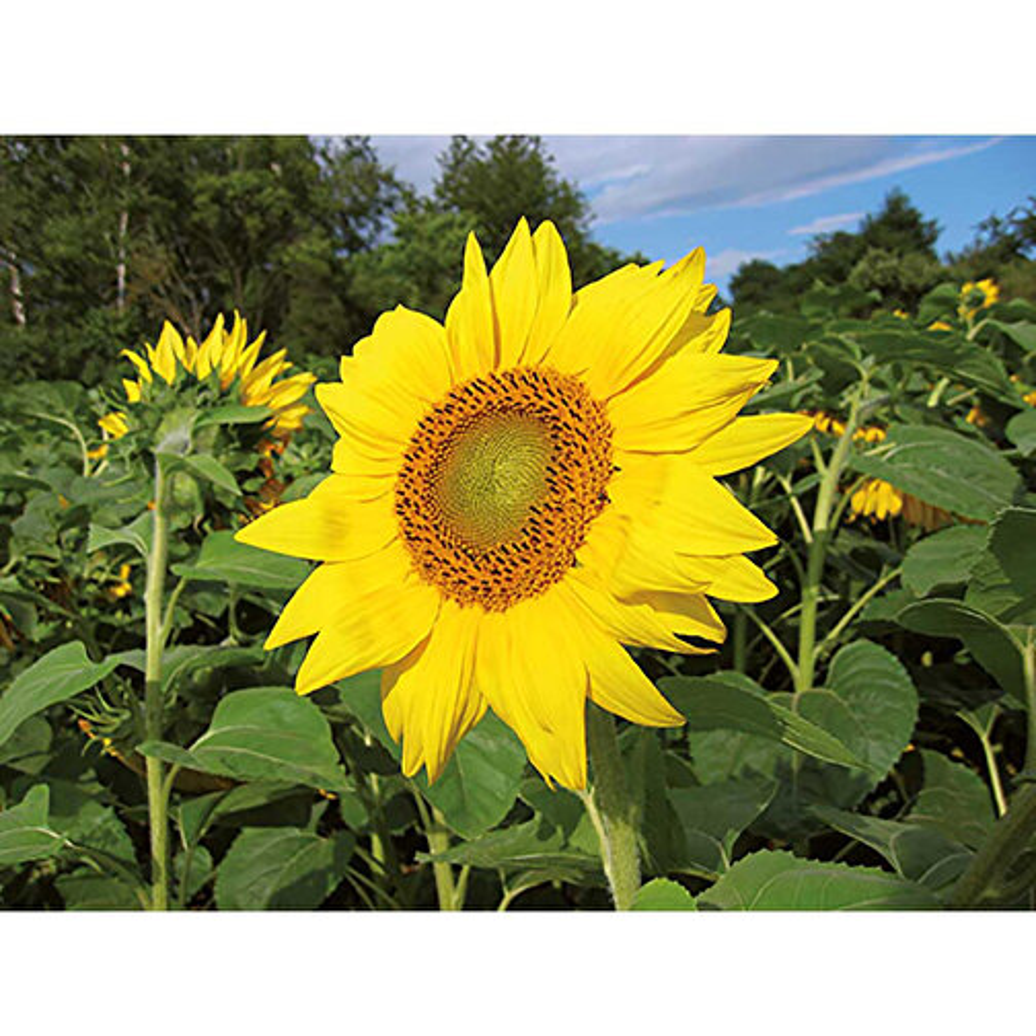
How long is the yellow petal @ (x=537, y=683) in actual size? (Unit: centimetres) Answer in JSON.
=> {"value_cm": 8.3}
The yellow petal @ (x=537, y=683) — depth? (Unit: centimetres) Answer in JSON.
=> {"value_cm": 62.2}
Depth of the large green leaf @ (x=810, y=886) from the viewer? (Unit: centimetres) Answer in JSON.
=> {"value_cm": 66.5}
